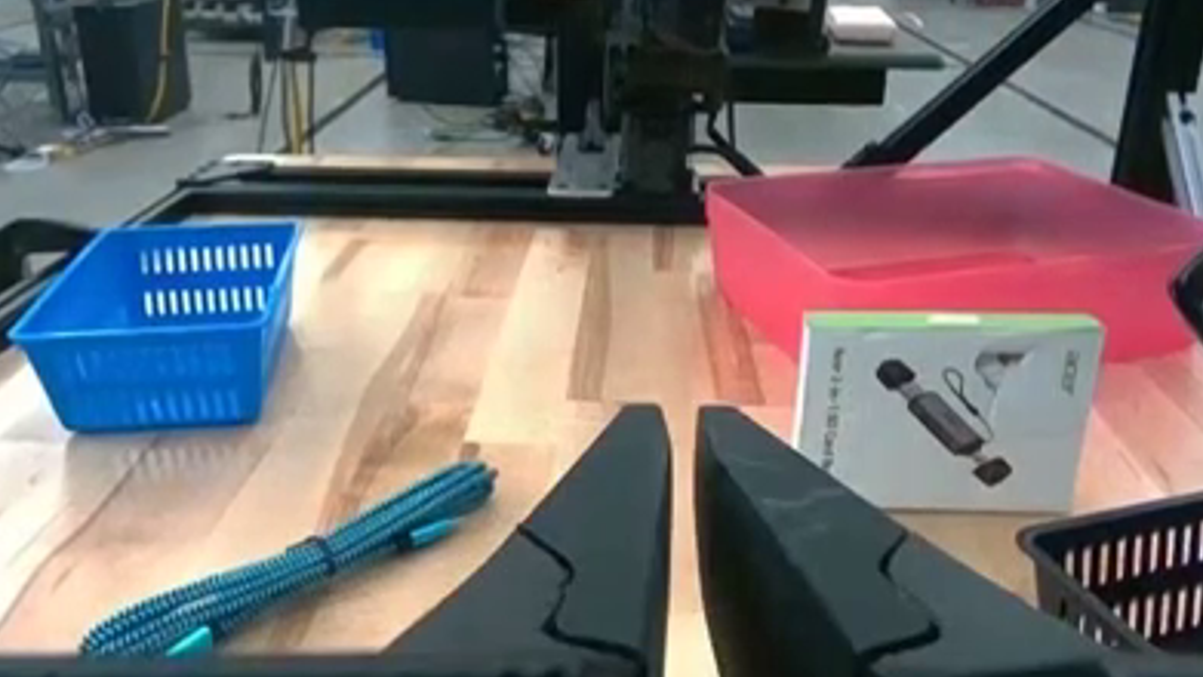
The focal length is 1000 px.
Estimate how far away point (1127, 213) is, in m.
0.685
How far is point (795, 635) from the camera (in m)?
0.070
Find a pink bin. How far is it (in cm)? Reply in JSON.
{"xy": [973, 235], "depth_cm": 75.5}
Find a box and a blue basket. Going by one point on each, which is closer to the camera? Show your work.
Box: at (946, 392), depth ≈ 44.0 cm
Blue basket: at (146, 336), depth ≈ 52.5 cm
Comparison: 44.0 < 52.5
Answer: box
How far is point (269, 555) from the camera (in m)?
0.456
